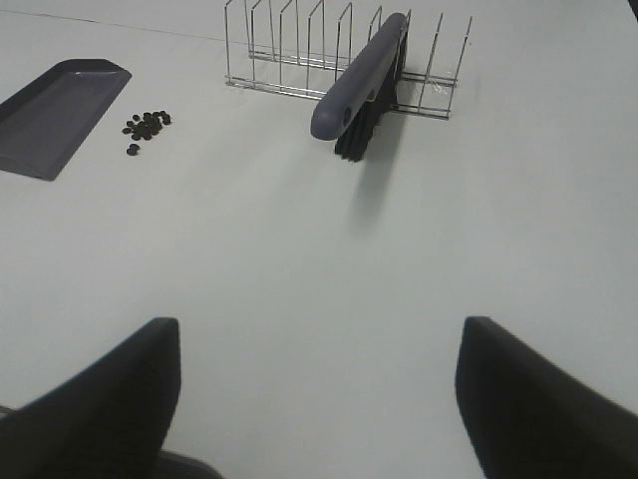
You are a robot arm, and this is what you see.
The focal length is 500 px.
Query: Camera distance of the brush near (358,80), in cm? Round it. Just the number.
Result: 46
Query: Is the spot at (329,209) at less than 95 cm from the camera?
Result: yep
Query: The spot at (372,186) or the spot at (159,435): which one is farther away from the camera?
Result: spot at (372,186)
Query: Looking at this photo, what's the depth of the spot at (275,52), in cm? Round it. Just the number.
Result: 74
